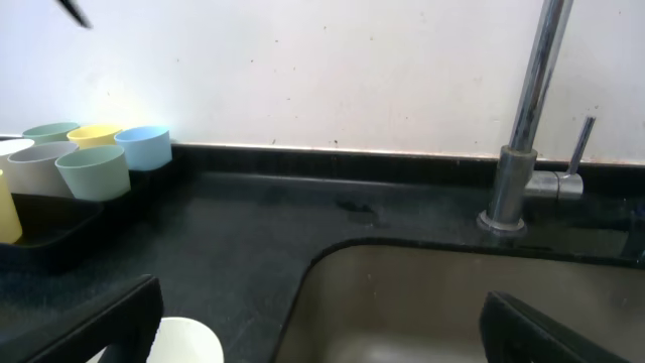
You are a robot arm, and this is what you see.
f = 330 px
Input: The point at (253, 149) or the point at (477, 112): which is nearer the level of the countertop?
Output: the point at (253, 149)
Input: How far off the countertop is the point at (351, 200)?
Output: approx. 0.0cm
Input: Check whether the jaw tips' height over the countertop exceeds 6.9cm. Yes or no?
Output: yes
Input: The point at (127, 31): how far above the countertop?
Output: approx. 22.6cm
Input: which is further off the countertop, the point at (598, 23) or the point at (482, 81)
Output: the point at (598, 23)
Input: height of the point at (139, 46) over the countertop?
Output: approx. 20.5cm
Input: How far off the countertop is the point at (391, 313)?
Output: approx. 0.0cm
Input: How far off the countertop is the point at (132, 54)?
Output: approx. 19.4cm
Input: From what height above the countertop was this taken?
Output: approx. 24.3cm
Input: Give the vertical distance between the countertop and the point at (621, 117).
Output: approx. 10.6cm
